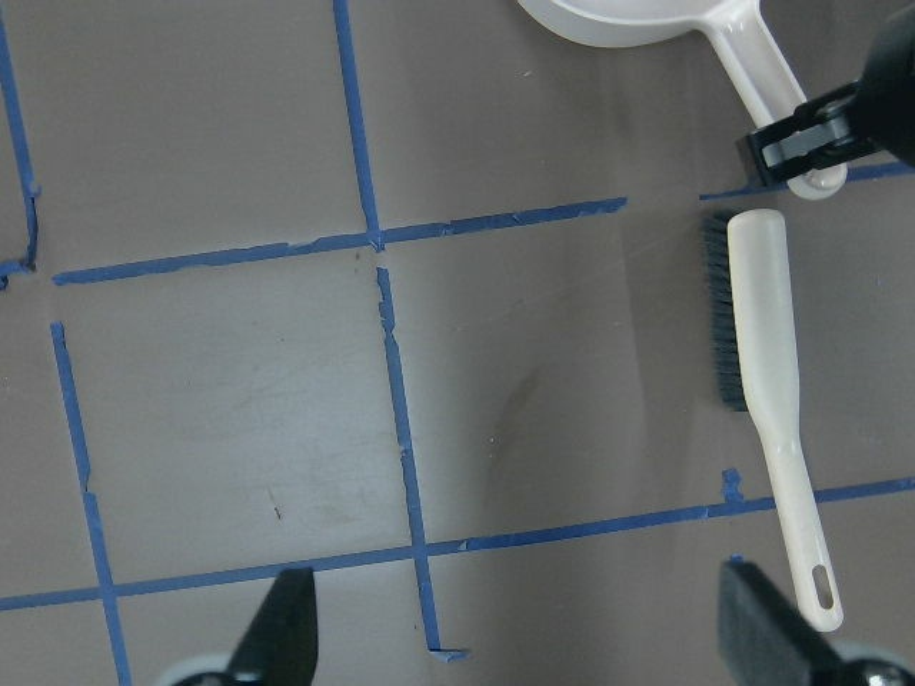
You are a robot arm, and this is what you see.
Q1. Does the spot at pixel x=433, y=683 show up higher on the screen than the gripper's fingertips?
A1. No.

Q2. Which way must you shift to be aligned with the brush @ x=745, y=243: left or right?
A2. Right.

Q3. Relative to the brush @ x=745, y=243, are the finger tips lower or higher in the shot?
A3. Lower.

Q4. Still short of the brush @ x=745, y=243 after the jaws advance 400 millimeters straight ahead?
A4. No.

